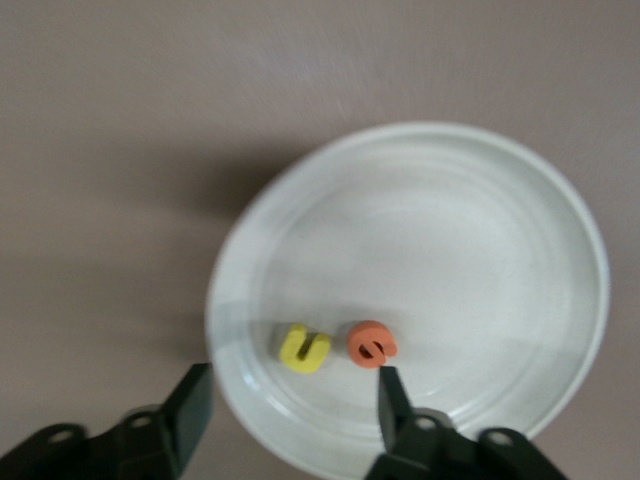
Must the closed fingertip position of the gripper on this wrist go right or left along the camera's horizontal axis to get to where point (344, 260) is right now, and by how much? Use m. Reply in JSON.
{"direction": "right", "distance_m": 0.022}

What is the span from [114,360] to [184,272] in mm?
69

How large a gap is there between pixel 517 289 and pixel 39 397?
277mm

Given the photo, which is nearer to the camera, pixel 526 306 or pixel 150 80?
pixel 150 80

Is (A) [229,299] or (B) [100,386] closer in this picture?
(A) [229,299]

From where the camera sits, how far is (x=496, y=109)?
0.19m

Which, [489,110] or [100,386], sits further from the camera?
[100,386]

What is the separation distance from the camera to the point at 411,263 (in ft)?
0.67

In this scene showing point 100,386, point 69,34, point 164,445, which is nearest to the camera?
point 164,445

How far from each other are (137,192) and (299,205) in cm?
8.1

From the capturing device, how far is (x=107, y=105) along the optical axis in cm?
18.0

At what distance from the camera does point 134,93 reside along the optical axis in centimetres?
17.9

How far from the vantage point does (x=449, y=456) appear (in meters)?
0.10

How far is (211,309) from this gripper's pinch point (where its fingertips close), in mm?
53

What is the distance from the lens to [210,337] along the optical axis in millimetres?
185

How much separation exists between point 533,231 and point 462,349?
0.247 feet

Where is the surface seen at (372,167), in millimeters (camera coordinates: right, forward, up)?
(24, 183, 35)

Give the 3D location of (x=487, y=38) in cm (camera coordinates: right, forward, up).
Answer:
(7.7, 17.8, 9.4)

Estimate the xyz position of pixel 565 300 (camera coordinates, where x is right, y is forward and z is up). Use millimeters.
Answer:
(128, 202, -31)

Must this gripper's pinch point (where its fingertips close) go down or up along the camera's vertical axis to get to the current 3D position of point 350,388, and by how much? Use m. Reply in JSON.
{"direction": "down", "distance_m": 0.025}

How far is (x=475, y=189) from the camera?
0.624 ft

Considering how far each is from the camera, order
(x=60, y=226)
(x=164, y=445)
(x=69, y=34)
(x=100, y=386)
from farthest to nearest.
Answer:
1. (x=100, y=386)
2. (x=60, y=226)
3. (x=69, y=34)
4. (x=164, y=445)

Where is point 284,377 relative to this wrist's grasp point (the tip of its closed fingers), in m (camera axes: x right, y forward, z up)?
(-0.010, 0.052, -0.016)

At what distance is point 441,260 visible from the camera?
0.667 ft

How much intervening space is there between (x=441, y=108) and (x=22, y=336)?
252 millimetres

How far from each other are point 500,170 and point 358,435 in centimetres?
16.6

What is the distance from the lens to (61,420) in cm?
22.7
